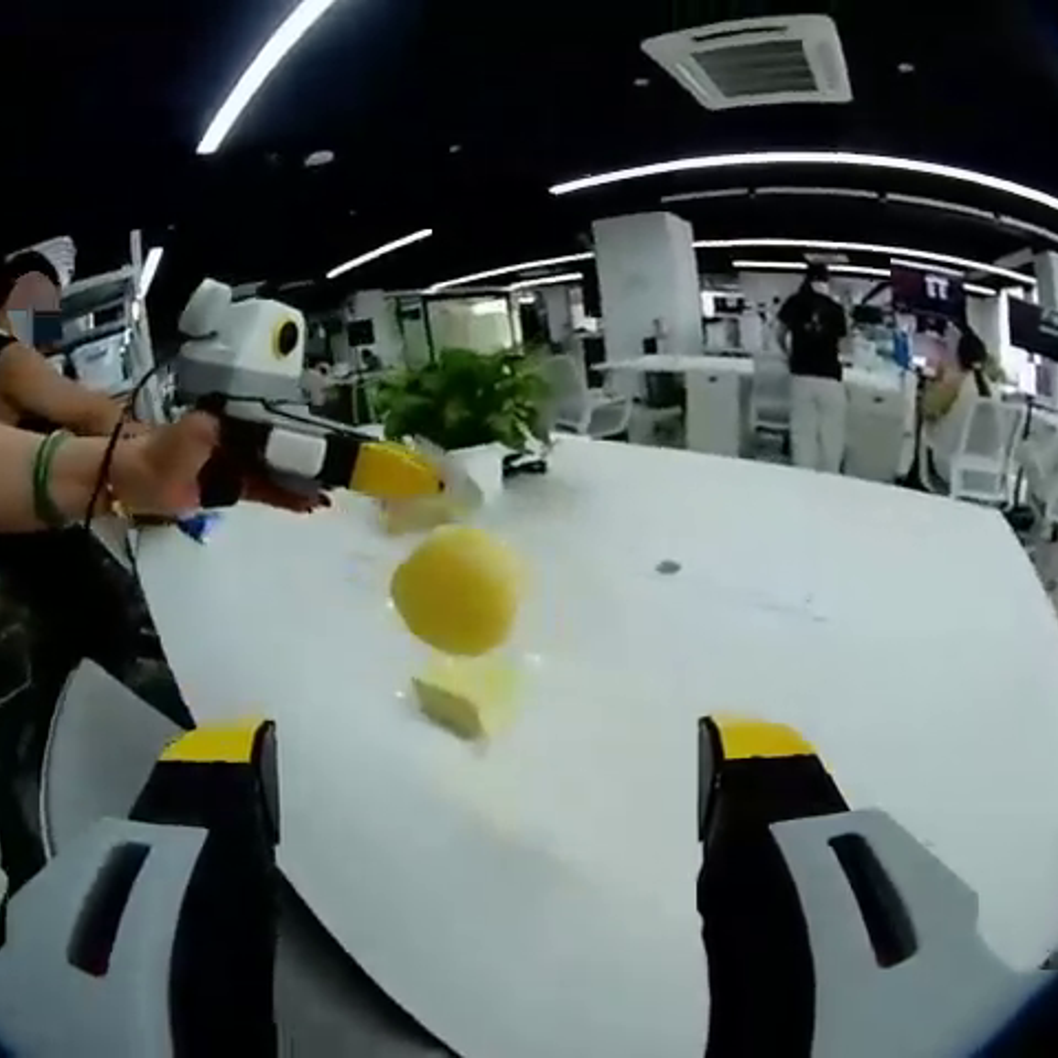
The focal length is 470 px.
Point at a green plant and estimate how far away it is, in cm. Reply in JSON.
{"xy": [472, 397], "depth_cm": 84.2}
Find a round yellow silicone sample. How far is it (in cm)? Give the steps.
Pixel: (457, 585)
Edge pixels: (425, 642), (494, 539)
Apparent size = sqrt((494 - 425)^2 + (642 - 539)^2) = 124 px
True size: about 6.9 cm
Depth = focal length * true size / apparent size = 470 * 6.9 / 124 = 26.2 cm
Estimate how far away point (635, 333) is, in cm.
474.1
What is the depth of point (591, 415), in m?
3.172
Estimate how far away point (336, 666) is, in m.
0.527
